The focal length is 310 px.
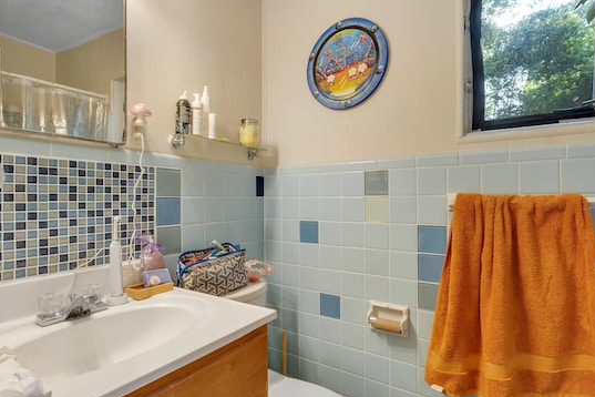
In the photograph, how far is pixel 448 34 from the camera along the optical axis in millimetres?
1118

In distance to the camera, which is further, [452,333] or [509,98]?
[509,98]

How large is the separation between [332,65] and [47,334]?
132 centimetres

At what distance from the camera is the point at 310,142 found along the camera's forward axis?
56.6 inches

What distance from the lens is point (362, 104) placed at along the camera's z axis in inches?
51.1

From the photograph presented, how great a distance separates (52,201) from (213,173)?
0.57 m

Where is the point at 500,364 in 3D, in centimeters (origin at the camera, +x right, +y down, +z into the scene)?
(59, 48, 88)

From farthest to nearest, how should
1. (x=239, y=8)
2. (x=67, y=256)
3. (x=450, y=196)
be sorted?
(x=239, y=8)
(x=450, y=196)
(x=67, y=256)

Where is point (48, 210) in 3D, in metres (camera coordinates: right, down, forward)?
(-0.66, 0.03, 0.84)

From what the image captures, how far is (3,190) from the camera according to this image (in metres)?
0.77

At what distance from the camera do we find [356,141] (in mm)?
1309

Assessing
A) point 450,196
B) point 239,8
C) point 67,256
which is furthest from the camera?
point 239,8

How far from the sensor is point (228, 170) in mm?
1388

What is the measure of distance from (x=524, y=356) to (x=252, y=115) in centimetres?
140

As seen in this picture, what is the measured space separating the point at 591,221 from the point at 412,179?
509 millimetres

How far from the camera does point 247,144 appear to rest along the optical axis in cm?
141

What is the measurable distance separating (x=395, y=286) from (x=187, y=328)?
2.59 ft

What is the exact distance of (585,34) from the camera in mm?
1027

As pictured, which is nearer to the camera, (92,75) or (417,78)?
(92,75)

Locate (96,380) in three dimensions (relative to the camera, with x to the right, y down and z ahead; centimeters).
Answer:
(-31, 29, 49)

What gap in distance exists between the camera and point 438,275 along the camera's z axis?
110cm

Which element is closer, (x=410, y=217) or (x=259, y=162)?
(x=410, y=217)

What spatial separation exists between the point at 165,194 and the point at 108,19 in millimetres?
564
